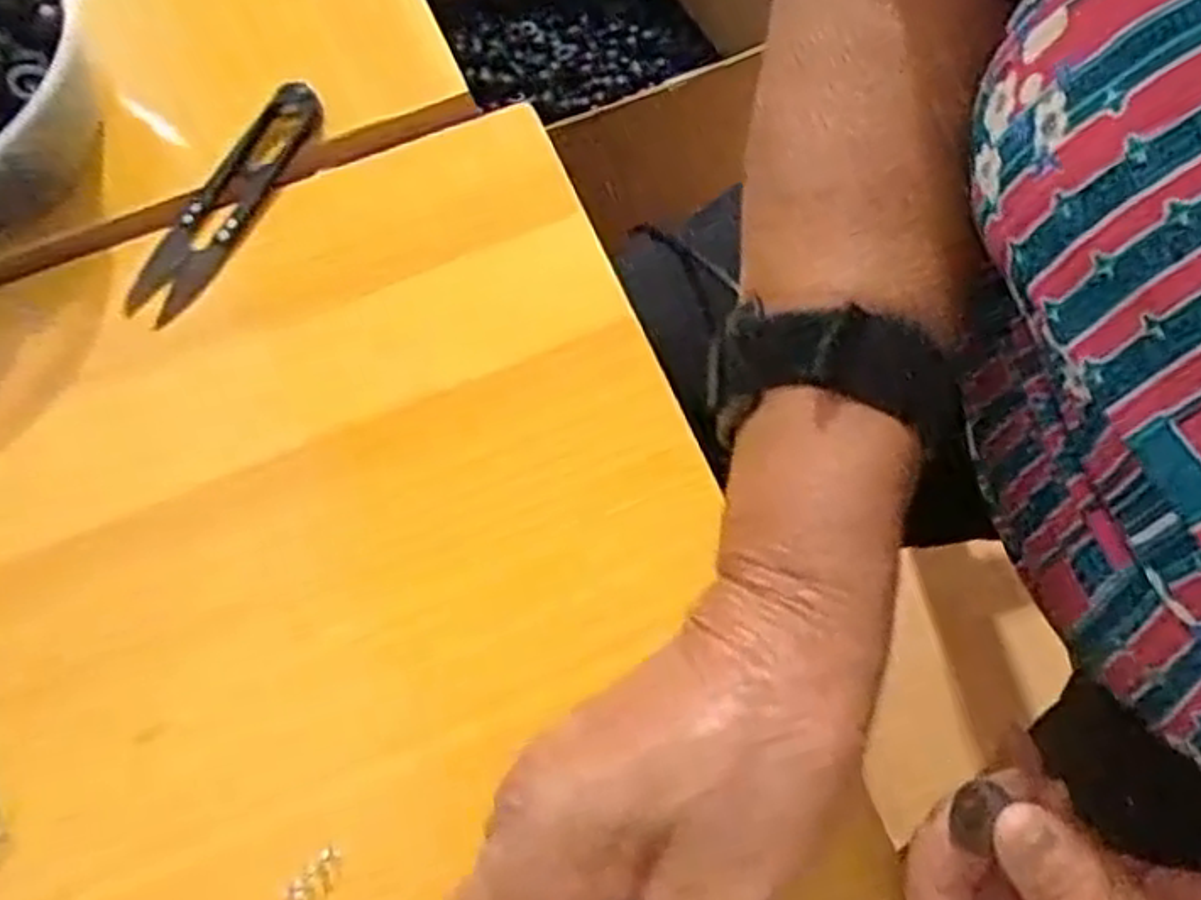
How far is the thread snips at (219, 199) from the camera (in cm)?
38.0
